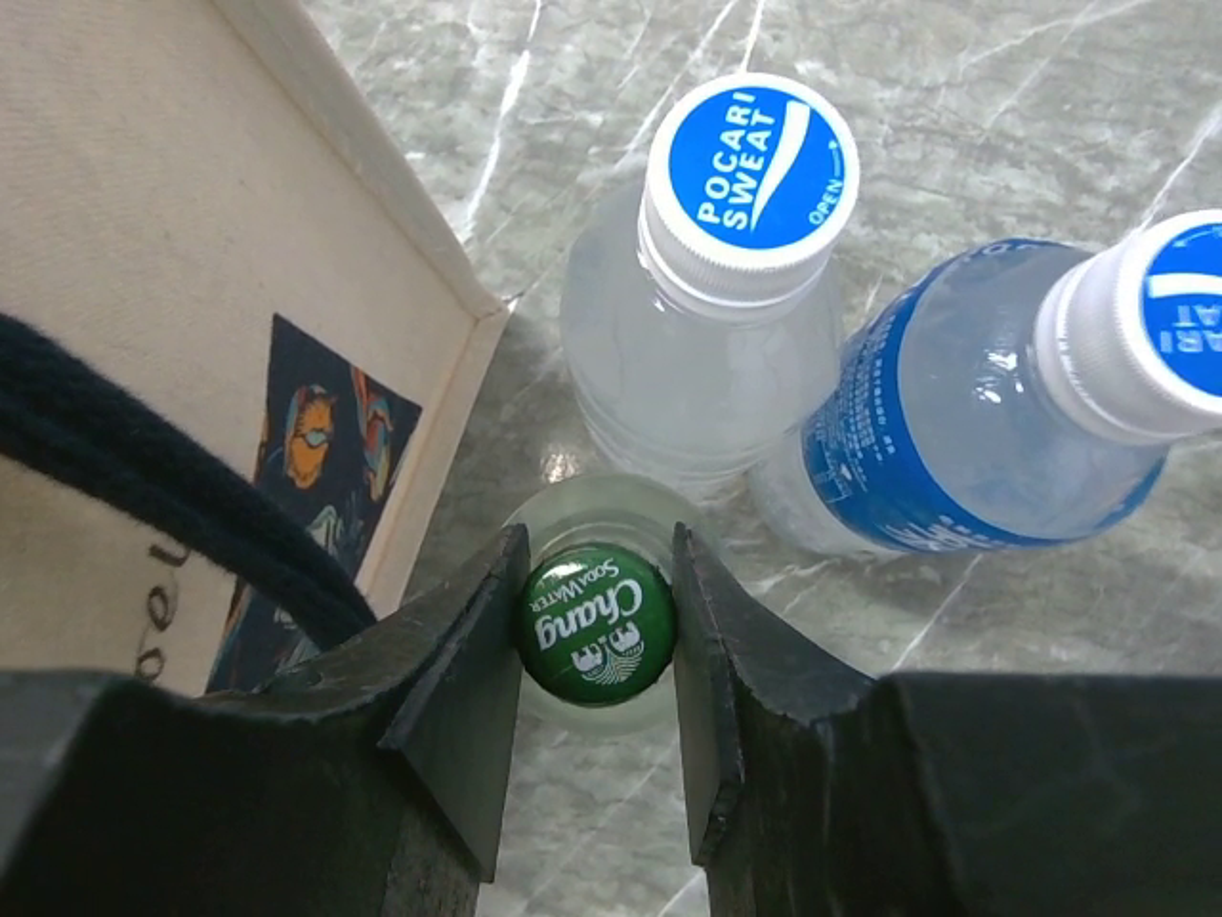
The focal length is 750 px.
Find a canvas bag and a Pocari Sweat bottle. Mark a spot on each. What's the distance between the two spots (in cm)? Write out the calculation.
Canvas bag: pixel (222, 234), depth ≈ 13.1 cm
Pocari Sweat bottle: pixel (1012, 405), depth ≈ 13.1 cm
Offset in the image plane ≈ 14.3 cm
Depth offset = 13.1 - 13.1 = 0.0 cm
Distance = sqrt(offset in the image plane^2 + depth offset^2) = sqrt(14.3^2 + 0.0^2) = 14.3 cm
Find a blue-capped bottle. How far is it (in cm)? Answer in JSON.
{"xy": [701, 333], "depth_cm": 13.3}
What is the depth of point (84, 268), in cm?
10.0
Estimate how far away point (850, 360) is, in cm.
17.4
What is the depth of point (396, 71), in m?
0.332
